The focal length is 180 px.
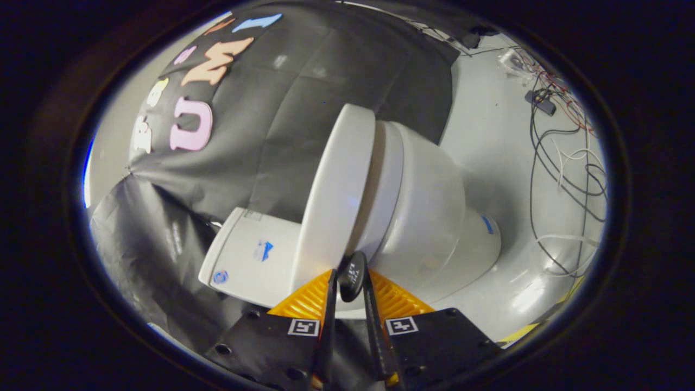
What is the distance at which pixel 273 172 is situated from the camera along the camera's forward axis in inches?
25.89

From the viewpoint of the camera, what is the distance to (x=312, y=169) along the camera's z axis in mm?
666

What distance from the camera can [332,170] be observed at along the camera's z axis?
122 mm

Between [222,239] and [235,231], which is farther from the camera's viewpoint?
[235,231]

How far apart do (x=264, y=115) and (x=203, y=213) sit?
0.646 m

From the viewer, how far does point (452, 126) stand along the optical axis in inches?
23.15

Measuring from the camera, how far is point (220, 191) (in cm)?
66.2

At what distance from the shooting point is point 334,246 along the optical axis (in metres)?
0.128

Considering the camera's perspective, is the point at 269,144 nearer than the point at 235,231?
No

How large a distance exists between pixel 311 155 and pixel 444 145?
20.95 inches

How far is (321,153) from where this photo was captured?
25.19 inches

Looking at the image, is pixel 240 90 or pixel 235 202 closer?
pixel 240 90

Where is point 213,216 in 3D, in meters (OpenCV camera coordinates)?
(-0.703, 0.084, 0.703)

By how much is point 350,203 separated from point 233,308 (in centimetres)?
67.0

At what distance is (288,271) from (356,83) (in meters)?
0.738

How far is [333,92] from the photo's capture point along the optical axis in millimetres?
522

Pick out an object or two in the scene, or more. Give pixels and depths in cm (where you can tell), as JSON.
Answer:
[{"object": "seat", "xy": [388, 184]}, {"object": "cistern", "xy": [250, 260], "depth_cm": 39.7}, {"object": "toilet lid", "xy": [336, 195], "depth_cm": 12.2}, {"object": "pale floor", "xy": [499, 136]}, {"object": "bowl", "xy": [434, 217]}]

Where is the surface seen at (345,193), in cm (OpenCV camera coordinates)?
(-0.4, -0.8, 12.2)
